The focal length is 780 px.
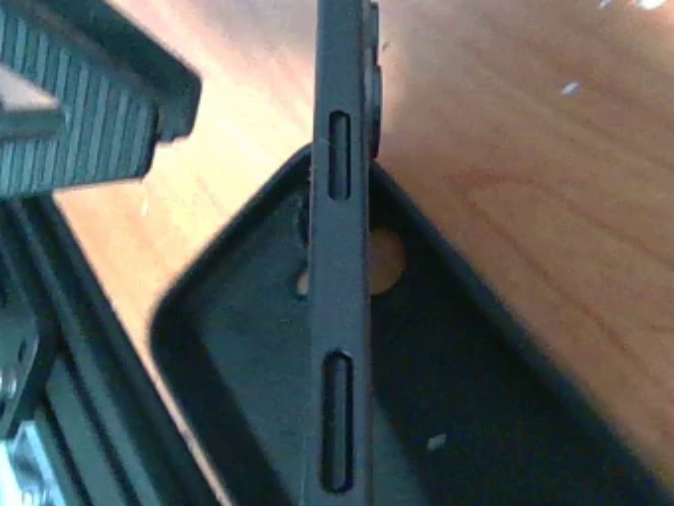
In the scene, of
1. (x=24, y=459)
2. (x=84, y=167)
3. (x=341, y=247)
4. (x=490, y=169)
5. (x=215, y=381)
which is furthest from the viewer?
(x=24, y=459)

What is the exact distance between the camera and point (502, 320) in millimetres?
160

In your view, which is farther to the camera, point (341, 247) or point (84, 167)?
point (84, 167)

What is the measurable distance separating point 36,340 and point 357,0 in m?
0.227

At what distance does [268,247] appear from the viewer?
219 mm

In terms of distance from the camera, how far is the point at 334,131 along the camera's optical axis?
4.55 inches

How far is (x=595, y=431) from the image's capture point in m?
0.142

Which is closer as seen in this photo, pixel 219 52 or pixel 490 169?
pixel 490 169

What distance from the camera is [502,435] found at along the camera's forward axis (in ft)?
0.515

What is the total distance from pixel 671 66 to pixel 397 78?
2.62 inches

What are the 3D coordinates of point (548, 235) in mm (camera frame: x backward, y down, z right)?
(-155, -3, 42)

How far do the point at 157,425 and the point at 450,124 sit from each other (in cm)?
15.4

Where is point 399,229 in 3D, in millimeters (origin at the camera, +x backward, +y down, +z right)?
(-182, -5, 14)

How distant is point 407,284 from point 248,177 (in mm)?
72

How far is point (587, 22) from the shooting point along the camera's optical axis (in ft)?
0.498

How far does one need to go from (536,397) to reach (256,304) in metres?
0.094

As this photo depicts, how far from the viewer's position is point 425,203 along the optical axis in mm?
179

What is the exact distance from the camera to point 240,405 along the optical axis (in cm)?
22.3

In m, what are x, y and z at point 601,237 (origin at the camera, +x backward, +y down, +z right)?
(-0.147, -0.003, 0.050)

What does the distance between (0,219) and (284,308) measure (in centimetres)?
19.7

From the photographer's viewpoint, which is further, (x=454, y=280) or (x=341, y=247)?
(x=454, y=280)

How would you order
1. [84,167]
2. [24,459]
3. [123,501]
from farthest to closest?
1. [24,459]
2. [123,501]
3. [84,167]

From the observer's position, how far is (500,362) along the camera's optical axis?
159 millimetres
